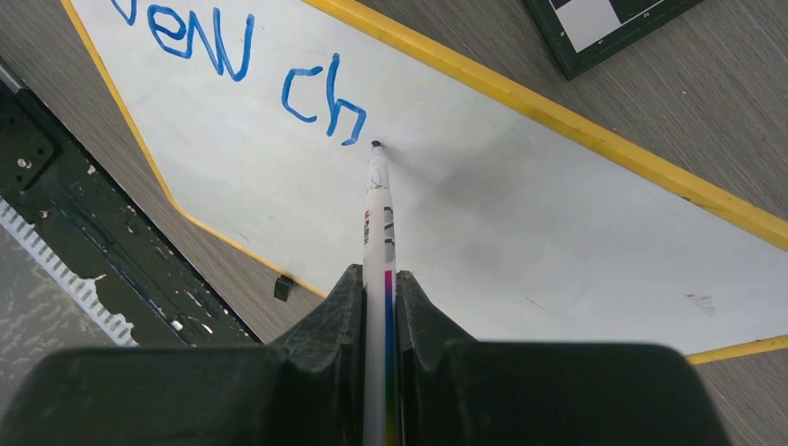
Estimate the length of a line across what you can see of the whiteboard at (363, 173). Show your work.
True size ≈ 33.8 cm
Edge pixels: (87, 33), (710, 350)
Size in the image = sqrt((710 - 87)^2 + (350 - 33)^2) = 699 px
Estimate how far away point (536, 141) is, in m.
0.136
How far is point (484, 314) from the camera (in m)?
0.247
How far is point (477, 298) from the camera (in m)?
0.236
